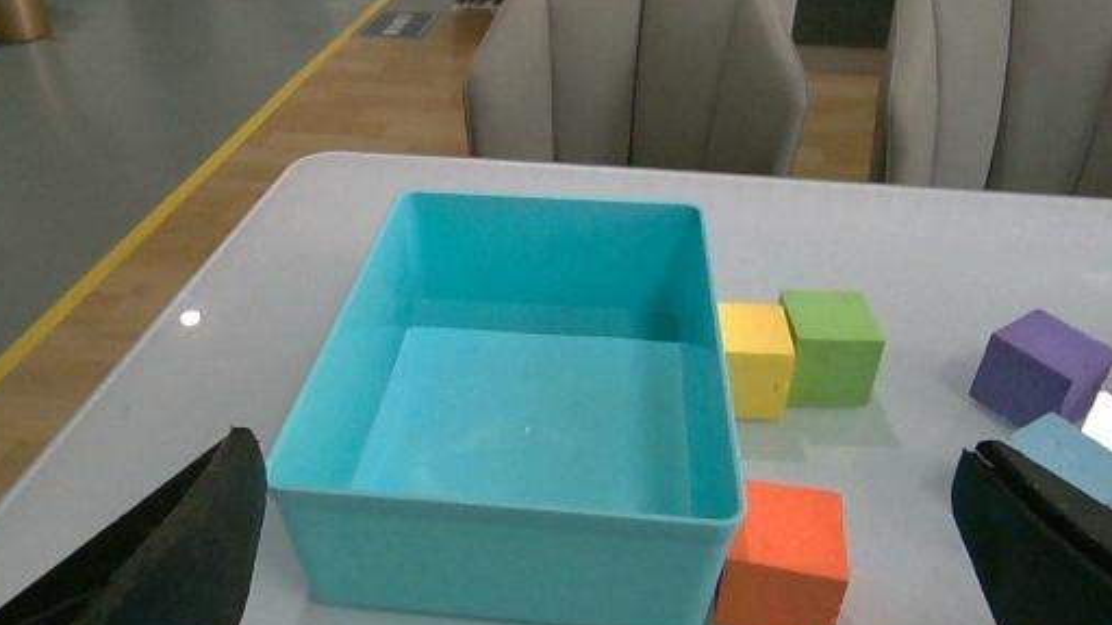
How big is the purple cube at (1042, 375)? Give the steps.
True span: about 7.7 cm
Opposite edges: (987, 345), (1092, 402)
Apparent span = sqrt((1092 - 987)^2 + (402 - 345)^2) = 119 px
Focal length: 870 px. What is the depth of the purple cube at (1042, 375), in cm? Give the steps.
Distance from the camera = focal length * true span / apparent span = 870 * 7.7 / 119 = 56.3 cm
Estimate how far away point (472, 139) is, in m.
1.04
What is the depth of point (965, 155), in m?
1.03
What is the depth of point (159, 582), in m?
0.08
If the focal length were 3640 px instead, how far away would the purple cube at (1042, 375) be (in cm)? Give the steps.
Distance from the camera = focal length * true span / apparent span = 3640 * 7.7 / 119 = 235.5 cm
